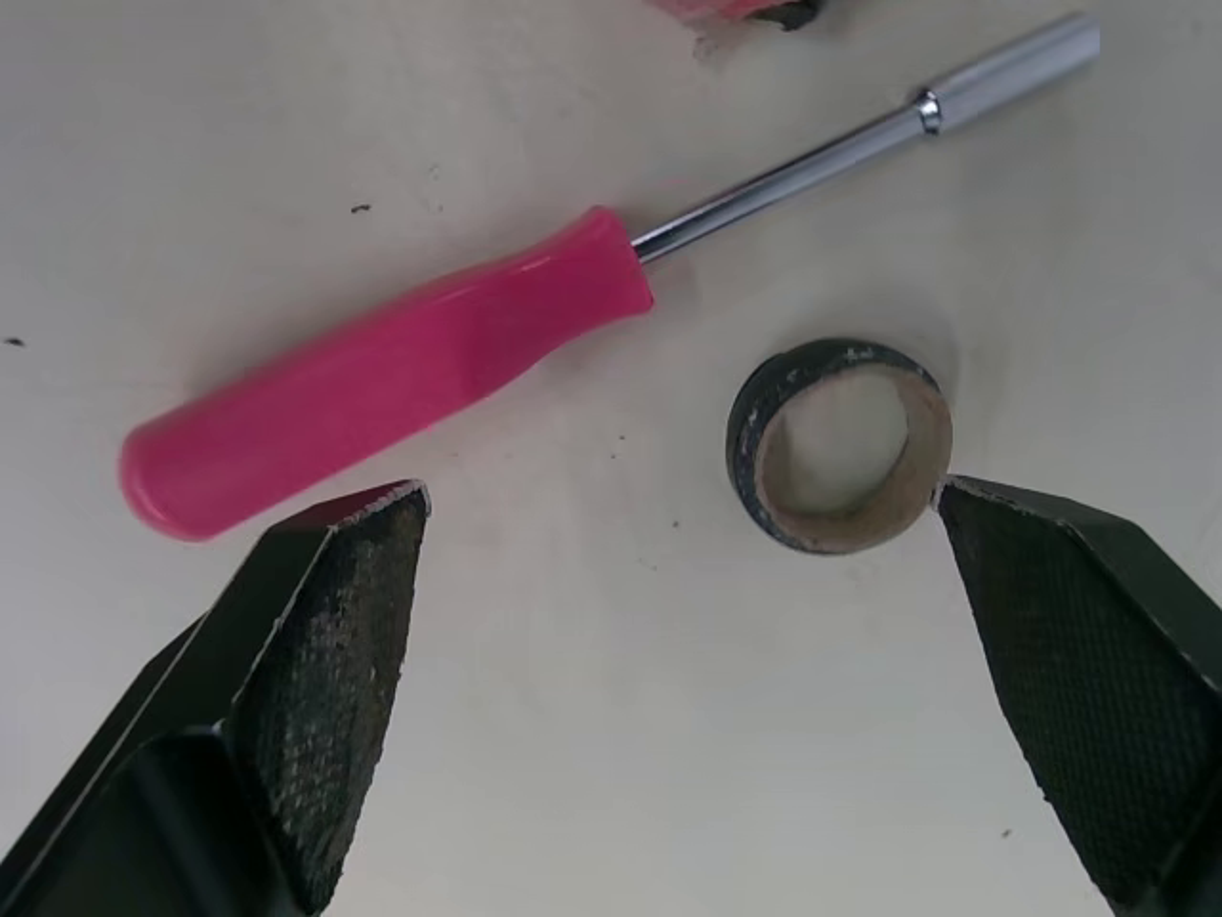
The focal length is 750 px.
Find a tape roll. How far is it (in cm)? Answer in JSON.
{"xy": [867, 524], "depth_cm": 14.9}
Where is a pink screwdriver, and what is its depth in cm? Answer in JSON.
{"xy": [218, 459], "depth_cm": 11.4}
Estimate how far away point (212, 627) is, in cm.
6.1
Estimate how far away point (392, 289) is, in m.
0.129
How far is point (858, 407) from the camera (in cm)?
14.8
